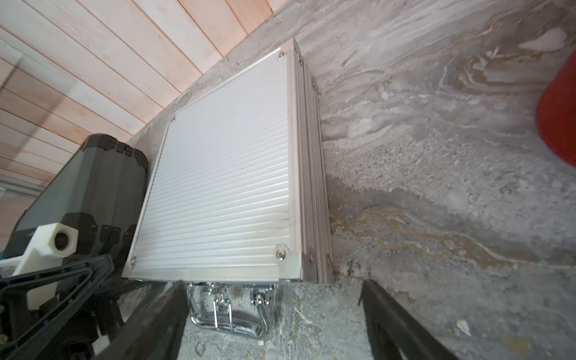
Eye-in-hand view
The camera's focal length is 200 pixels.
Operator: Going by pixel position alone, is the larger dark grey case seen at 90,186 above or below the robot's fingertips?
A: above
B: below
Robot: A
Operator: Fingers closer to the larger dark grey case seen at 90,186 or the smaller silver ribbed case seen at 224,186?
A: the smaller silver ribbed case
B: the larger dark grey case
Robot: A
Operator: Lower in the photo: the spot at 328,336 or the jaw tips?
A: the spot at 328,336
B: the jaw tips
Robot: A
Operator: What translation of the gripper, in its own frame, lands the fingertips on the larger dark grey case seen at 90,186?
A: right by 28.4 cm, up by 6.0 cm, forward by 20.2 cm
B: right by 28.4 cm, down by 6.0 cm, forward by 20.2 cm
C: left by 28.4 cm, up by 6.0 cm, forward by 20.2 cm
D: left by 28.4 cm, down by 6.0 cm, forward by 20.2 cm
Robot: D
